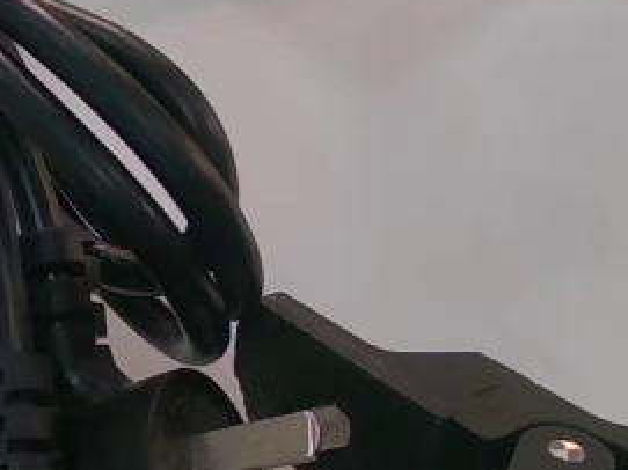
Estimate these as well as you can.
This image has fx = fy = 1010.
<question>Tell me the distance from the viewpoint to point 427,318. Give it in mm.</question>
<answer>I'd say 259 millimetres.</answer>
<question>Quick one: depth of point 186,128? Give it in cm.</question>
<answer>About 15.6 centimetres.</answer>
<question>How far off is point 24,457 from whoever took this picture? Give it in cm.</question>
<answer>Somewhere near 12.2 centimetres.</answer>
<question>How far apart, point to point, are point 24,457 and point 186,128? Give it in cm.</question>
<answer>5.8 centimetres or so.</answer>
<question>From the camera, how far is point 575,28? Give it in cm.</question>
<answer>Roughly 30.3 centimetres from the viewpoint.</answer>
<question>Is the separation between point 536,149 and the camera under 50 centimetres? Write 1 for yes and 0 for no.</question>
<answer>1</answer>
